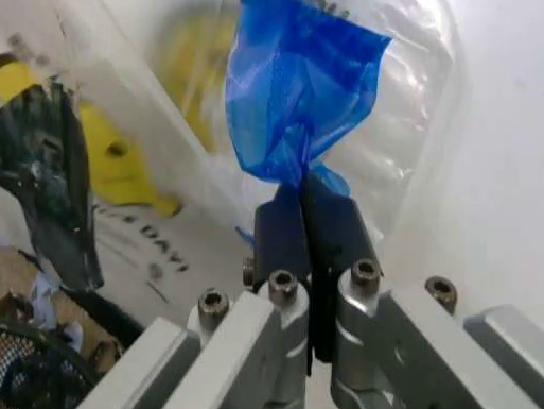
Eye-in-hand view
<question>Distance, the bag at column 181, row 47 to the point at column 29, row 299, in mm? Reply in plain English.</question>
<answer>The straight-line distance between the bag at column 181, row 47 and the point at column 29, row 299 is 437 mm.</answer>
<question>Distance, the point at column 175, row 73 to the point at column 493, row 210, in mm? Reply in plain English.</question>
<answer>The straight-line distance between the point at column 175, row 73 and the point at column 493, row 210 is 305 mm.</answer>
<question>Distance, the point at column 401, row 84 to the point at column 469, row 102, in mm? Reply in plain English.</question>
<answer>The straight-line distance between the point at column 401, row 84 and the point at column 469, row 102 is 62 mm.</answer>
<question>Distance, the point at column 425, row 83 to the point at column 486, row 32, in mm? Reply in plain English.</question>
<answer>The straight-line distance between the point at column 425, row 83 and the point at column 486, row 32 is 56 mm.</answer>
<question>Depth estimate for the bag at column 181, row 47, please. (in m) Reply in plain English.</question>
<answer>The depth of the bag at column 181, row 47 is 0.309 m.</answer>
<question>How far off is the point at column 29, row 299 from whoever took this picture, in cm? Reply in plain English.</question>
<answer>The camera is separated from the point at column 29, row 299 by 53.5 cm.</answer>
